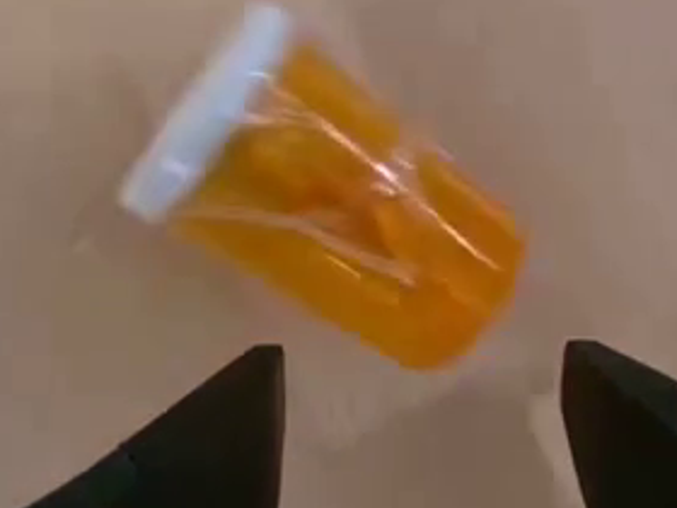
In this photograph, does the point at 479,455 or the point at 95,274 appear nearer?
the point at 95,274

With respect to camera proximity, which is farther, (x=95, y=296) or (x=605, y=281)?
(x=605, y=281)

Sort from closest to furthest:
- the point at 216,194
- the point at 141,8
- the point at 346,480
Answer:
the point at 216,194
the point at 141,8
the point at 346,480

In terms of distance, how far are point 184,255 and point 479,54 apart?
79 millimetres

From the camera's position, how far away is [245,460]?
0.084 m

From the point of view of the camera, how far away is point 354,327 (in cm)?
15.2

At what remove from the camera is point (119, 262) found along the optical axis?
168 mm

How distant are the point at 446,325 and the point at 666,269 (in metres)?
0.072

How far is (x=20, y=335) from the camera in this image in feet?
0.548

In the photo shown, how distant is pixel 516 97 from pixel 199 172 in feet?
0.271

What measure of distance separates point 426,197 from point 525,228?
48mm

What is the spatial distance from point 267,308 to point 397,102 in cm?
5.4

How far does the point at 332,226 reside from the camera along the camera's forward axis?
14.0 centimetres

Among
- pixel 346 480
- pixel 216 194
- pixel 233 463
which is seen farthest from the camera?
pixel 346 480

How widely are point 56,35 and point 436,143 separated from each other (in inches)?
3.28

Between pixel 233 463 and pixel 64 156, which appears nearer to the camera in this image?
pixel 233 463

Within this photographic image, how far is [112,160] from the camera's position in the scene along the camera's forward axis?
0.164 m

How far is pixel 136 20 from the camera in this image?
160 mm

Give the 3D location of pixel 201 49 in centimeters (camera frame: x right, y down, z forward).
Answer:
(-2.8, -4.3, 16.4)

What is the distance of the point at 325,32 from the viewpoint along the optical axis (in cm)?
16.7

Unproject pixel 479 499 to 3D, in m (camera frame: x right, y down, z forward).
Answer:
(0.036, 0.061, 0.194)

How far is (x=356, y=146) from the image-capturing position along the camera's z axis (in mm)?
136

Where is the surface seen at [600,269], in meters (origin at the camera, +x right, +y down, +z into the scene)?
(0.064, 0.004, 0.189)
